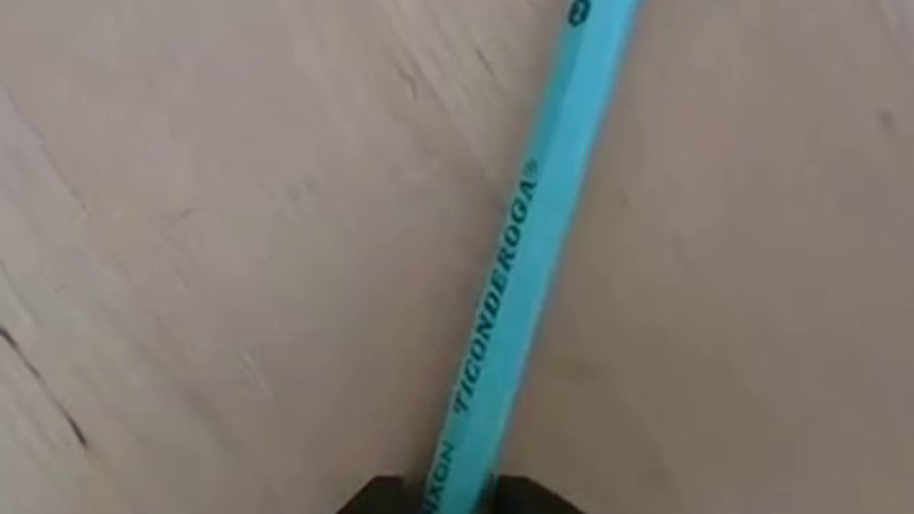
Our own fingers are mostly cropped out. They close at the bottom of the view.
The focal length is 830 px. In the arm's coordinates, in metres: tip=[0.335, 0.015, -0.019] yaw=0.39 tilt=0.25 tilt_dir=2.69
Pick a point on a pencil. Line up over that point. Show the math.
Pencil: at (513, 306)
Where the gripper would land: (455, 510)
Error right in the image ~ 0.007 m
Error up in the image ~ 0.028 m
Image right, in the arm's axes = (cos(yaw), sin(yaw)) = (cos(0.39), sin(0.39)) = (0.925, 0.380)
Image up, in the arm's axes = (-sin(yaw), cos(yaw)) = (-0.380, 0.925)
Move = error right * image right + error up * image up = 0.007 * (0.925, 0.380) + 0.028 * (-0.380, 0.925) = (-0.004, 0.029) m
New position = tip + move = (0.335, 0.015) + (-0.004, 0.029) = (0.331, 0.044) m
Length of the move = sqrt((-0.004)**2 + 0.029**2) = 0.029 m
Lined up before moving (within 0.02 m)? 0.029 >= 0.02, so no
